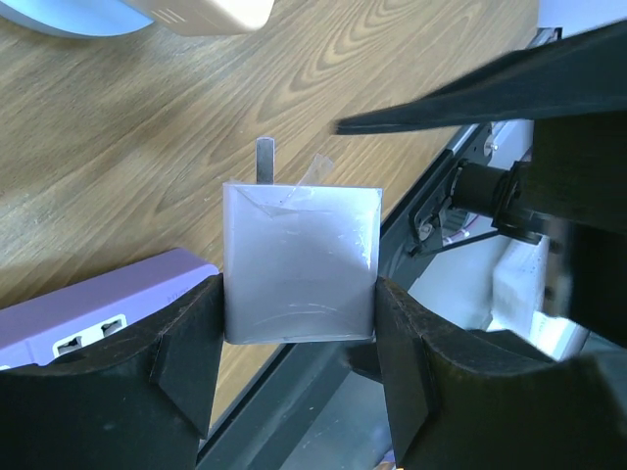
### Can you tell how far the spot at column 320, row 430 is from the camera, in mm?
I'd say 472 millimeters.

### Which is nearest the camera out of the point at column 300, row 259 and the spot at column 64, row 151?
The point at column 300, row 259, by the look of it.

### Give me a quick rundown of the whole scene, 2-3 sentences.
Two black gripper fingers are holding a shiny, pale square-faced object over a wood-grain table. A purple object with a white panel sits at the lower left, and parts of a blue item and a cream item show at the top. Past the table edge there's a dark frame and some blurry black hardware.

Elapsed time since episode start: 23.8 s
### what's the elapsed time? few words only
23.8 s since episode start

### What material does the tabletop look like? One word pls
Wood

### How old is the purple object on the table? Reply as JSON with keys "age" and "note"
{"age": null, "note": "can't tell its age from a photo"}

